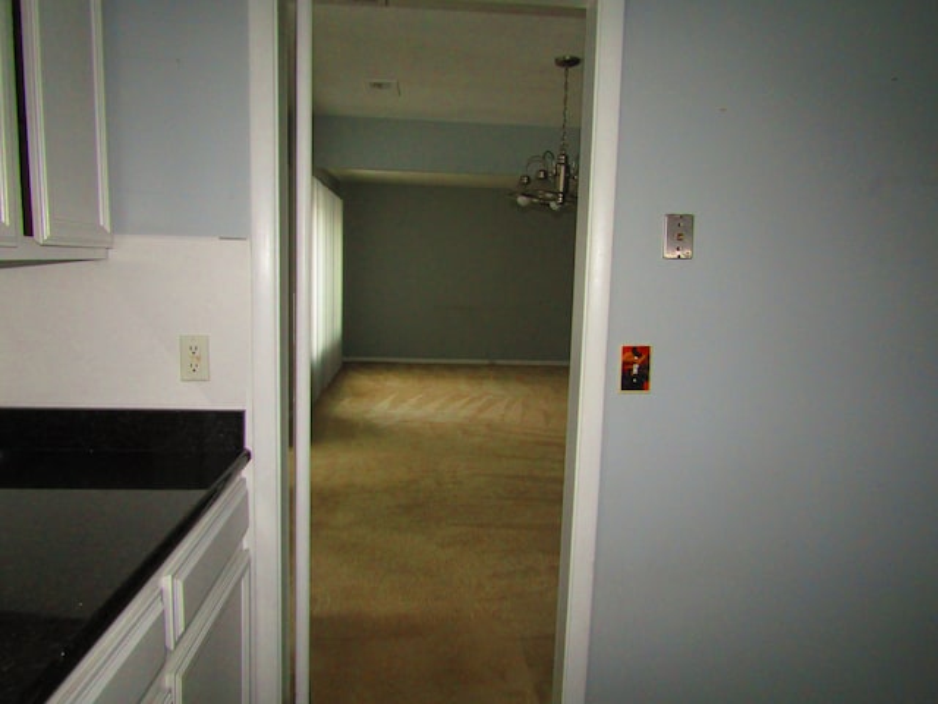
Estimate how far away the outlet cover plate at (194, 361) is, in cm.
160.4
